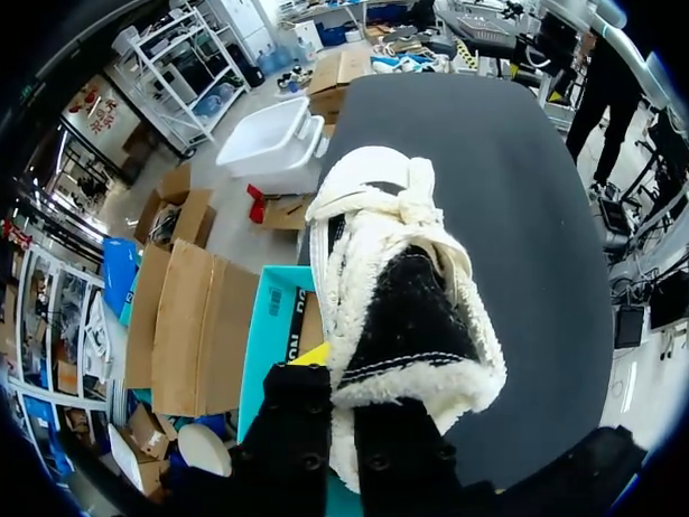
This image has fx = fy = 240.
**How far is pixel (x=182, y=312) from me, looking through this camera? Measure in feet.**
It's roughly 1.6ft from the lens.

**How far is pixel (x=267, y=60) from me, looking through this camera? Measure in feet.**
It's roughly 8.3ft from the lens.

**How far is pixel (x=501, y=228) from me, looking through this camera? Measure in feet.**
It's roughly 1.2ft from the lens.

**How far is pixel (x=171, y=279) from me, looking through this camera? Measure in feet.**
It's roughly 1.5ft from the lens.

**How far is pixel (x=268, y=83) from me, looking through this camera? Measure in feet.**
It's roughly 8.7ft from the lens.

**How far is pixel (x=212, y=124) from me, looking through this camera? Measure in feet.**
It's roughly 7.5ft from the lens.

